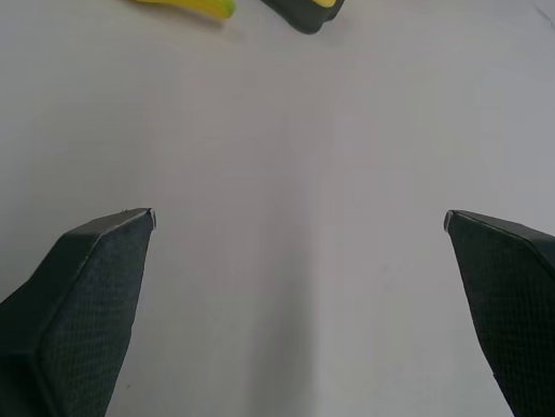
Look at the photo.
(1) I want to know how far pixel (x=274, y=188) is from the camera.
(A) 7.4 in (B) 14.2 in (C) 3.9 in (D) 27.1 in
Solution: (A)
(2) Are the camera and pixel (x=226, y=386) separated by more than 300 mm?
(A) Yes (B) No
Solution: (B)
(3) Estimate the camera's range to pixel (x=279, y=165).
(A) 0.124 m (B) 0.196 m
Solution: (B)
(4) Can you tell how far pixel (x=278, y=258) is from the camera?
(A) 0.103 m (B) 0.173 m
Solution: (B)
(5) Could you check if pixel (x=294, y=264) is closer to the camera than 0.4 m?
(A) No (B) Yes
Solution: (B)
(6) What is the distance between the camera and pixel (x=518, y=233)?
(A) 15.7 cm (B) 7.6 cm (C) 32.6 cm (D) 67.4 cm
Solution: (B)
